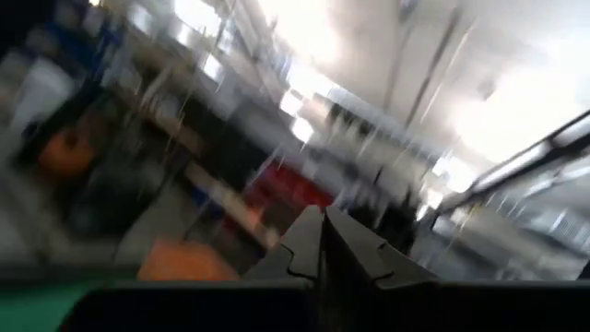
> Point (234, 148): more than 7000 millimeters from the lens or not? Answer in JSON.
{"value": false}
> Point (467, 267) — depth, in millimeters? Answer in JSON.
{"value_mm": 4231}
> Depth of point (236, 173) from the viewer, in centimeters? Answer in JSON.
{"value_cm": 413.1}
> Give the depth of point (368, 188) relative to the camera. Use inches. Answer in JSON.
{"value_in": 167.8}
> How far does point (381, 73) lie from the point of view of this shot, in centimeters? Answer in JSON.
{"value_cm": 319.7}
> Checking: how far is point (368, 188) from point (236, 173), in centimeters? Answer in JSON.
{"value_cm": 186.9}
